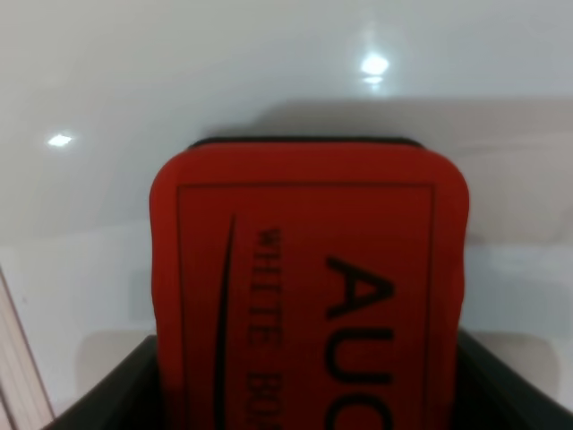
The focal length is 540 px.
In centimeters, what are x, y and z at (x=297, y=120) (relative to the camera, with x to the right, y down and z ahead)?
(0.1, -1.9, 10.8)

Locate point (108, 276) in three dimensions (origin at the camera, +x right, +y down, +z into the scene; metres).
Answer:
(-0.040, 0.013, 0.120)

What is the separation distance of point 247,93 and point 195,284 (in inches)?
1.59

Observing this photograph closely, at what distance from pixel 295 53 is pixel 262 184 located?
32mm

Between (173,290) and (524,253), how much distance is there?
0.236 feet

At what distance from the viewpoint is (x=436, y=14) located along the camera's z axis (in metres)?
0.10

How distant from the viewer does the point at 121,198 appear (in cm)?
11.5

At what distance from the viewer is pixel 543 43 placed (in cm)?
10.2

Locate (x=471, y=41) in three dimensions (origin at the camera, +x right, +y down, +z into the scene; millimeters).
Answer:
(34, -33, 103)

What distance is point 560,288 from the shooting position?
0.378ft

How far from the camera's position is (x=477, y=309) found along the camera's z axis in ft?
0.39

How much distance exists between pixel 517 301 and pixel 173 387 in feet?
0.24

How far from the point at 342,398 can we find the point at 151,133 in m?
0.06

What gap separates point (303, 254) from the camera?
0.290 ft

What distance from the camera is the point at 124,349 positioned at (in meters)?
0.12

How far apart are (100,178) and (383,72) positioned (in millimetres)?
62

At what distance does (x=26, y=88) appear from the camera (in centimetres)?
11.0

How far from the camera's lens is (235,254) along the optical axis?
0.09 metres
